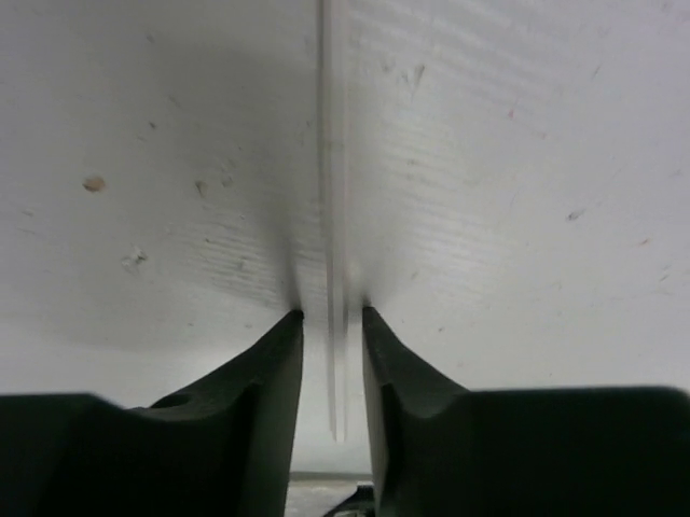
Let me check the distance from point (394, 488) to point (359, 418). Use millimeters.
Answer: About 166 millimeters
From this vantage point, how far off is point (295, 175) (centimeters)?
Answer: About 10.3 centimeters
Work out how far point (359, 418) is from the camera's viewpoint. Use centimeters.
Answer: About 22.1 centimeters
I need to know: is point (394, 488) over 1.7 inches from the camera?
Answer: Yes
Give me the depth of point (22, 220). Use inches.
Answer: About 4.1 inches
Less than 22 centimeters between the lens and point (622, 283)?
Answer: Yes
